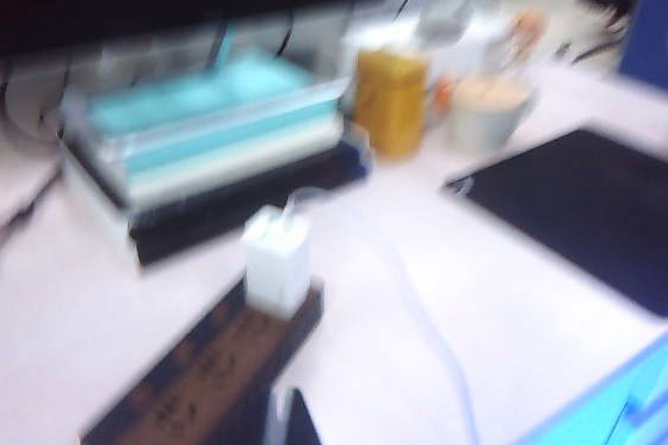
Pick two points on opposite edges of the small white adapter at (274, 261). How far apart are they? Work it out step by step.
Physical size ≈ 4.6 cm
Endpoints: (248, 262), (308, 261)
Apparent size = sqrt((308 - 248)^2 + (262 - 261)^2) = 60 px
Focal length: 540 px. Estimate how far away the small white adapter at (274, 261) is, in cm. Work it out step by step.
Depth = focal length * physical size / apparent size = 540 * 4.6 / 60 = 41.4 cm
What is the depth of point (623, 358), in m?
0.434
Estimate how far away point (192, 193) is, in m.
0.533
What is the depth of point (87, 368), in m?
0.411
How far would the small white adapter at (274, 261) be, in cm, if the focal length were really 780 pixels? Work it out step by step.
Depth = focal length * physical size / apparent size = 780 * 4.6 / 60 = 59.8 cm
